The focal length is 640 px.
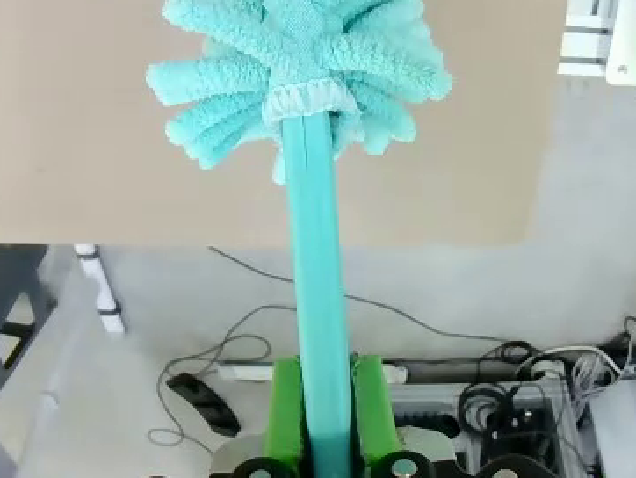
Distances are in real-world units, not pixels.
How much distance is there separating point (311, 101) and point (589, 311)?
1831 millimetres

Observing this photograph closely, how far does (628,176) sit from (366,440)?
153.0cm

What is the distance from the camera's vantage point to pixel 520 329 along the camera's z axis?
1805mm

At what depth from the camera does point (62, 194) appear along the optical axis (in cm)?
47.5

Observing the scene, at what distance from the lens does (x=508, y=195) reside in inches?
18.34

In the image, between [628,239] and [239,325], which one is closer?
[628,239]

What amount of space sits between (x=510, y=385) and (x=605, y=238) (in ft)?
1.743

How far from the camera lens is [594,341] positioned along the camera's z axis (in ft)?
5.997

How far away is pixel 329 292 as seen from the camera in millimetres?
119

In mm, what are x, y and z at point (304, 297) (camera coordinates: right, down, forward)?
(-2, 11, 119)

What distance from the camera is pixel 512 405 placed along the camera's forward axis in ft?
5.805

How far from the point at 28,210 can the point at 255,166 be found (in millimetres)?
197

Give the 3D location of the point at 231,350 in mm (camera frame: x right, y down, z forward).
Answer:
(-269, 349, 1955)

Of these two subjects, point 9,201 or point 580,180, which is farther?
point 580,180

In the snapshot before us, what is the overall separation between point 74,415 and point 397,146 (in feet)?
7.382

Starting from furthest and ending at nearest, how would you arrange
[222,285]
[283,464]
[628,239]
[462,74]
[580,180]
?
[222,285], [628,239], [580,180], [462,74], [283,464]

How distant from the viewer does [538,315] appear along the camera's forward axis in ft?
5.772

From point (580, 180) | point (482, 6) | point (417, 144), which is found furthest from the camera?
point (580, 180)

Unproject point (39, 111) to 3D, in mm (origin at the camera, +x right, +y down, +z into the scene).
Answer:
(-202, -92, 428)

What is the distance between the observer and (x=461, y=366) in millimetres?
1903

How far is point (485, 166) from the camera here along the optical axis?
44.8 centimetres

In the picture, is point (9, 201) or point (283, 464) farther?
point (9, 201)

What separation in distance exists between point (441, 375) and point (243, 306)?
0.645 metres
